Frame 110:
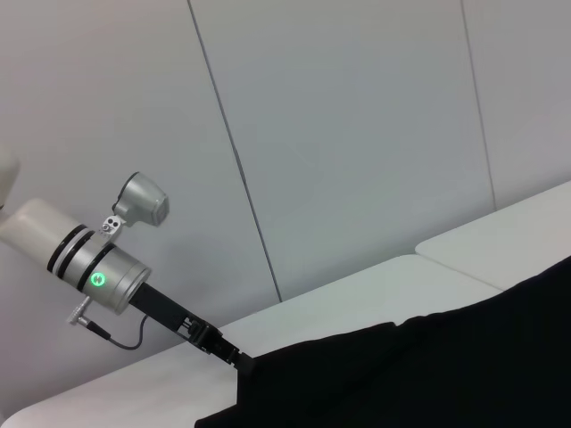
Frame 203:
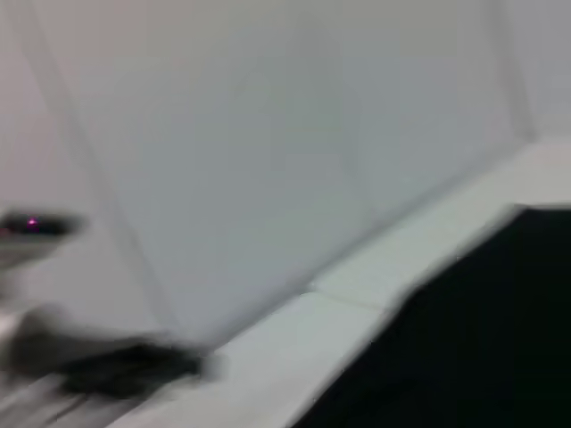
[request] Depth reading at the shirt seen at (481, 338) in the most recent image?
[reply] 557 mm
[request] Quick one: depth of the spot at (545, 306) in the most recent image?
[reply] 564 mm
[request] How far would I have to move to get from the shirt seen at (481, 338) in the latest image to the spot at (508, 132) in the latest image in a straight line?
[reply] 632 mm
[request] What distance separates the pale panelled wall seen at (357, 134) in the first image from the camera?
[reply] 800 mm
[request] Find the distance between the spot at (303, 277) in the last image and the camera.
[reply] 915 mm
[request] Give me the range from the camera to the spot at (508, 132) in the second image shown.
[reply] 1069 mm
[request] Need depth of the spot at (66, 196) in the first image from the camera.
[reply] 688 mm
